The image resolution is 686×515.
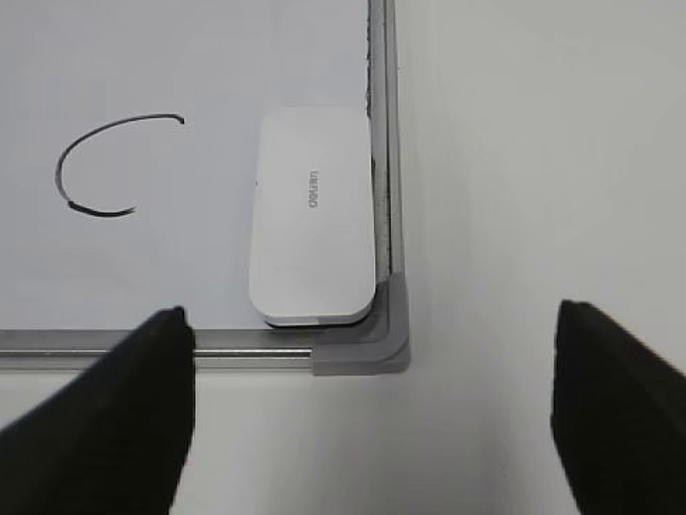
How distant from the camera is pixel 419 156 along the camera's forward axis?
39.9 cm

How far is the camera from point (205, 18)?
0.46 m

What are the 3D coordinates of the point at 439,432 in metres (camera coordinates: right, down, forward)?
(0.043, 0.078, 0.315)

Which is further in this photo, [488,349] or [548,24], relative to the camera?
[548,24]

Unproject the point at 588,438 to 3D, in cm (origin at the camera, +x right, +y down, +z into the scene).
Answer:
(3.7, 2.7, 10.5)

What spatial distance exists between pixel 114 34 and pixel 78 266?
17.9 cm

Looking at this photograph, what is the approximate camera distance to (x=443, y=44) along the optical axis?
447mm

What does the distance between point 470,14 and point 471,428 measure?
0.937 ft

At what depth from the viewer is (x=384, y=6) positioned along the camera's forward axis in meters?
0.47

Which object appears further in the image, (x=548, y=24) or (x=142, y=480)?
(x=548, y=24)

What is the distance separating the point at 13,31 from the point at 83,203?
16.2 cm

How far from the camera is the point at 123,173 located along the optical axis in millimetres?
394

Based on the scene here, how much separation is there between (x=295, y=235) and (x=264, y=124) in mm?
75

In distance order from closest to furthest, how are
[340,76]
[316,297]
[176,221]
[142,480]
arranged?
[142,480], [316,297], [176,221], [340,76]

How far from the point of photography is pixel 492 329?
340 millimetres

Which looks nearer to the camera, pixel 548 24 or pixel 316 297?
pixel 316 297

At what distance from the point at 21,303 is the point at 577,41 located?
0.37 m

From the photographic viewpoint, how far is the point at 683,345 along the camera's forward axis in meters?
0.33

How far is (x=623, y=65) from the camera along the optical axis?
16.98 inches

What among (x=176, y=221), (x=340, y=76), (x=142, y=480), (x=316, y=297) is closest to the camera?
(x=142, y=480)

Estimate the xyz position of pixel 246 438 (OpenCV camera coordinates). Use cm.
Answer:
(-4.3, 8.0, 31.8)

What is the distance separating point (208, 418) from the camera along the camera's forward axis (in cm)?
32.3

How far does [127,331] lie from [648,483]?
0.29 meters
